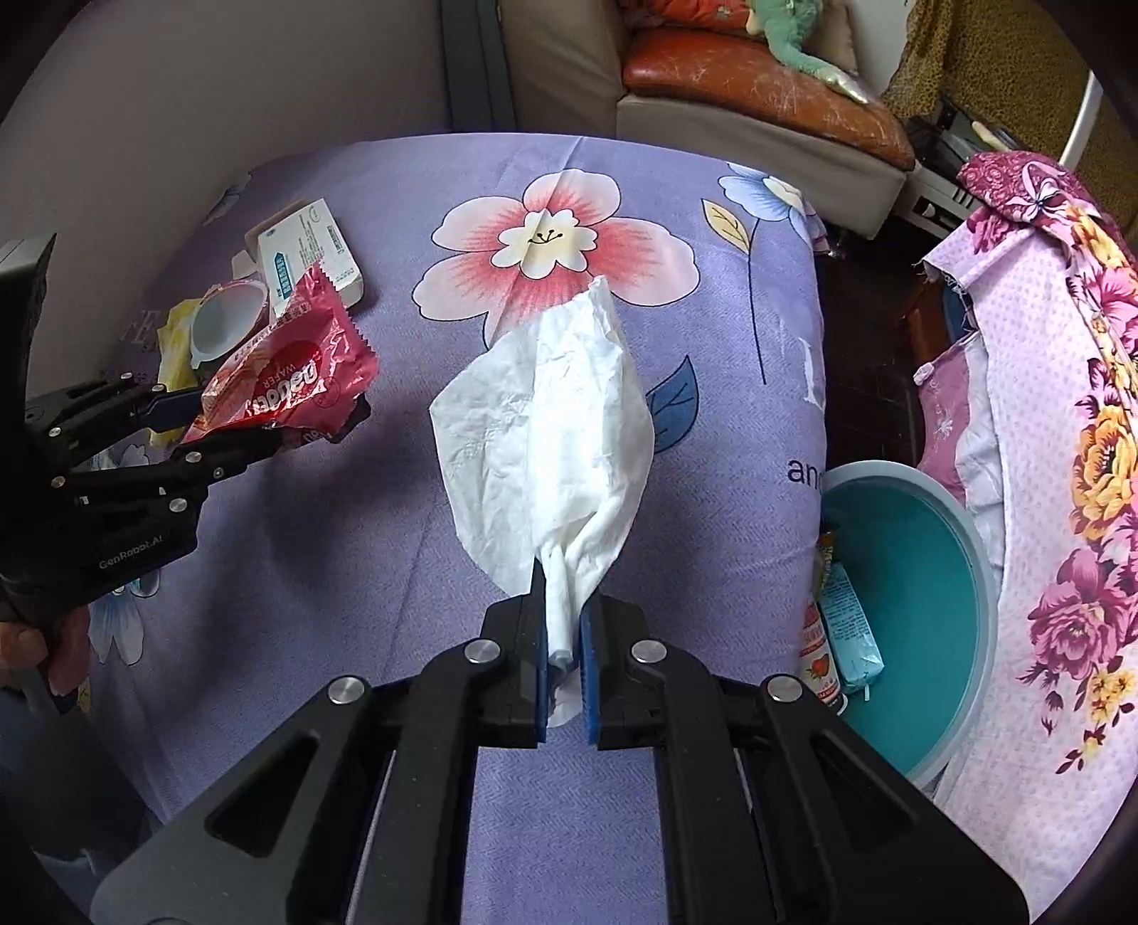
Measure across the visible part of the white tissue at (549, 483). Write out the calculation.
Actual span ≈ 6.6 cm
Endpoints: (453, 515), (653, 450)
Apparent span = sqrt((653 - 453)^2 + (515 - 450)^2) = 210 px
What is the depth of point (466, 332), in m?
0.219
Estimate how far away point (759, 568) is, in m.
0.163
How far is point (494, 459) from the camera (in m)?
0.138
